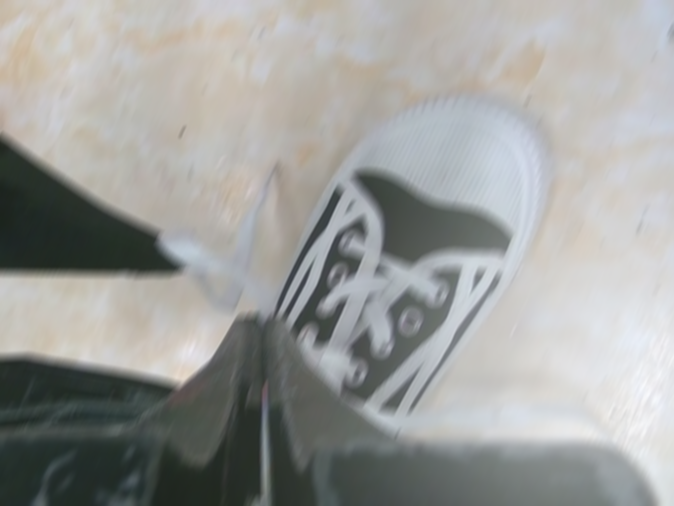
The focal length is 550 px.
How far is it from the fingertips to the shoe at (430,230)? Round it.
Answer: 0.10 meters
